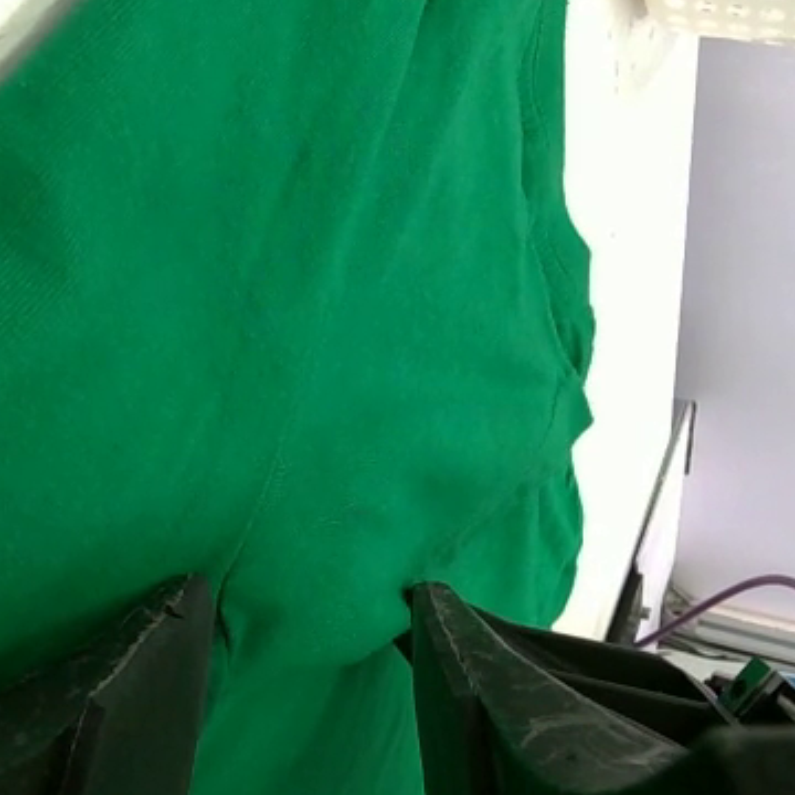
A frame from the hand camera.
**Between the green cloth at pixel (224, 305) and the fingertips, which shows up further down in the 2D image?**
The fingertips are further down in the 2D image.

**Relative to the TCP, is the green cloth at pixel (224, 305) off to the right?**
no

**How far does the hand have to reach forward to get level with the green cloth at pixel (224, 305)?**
Looks like 3.0 cm.

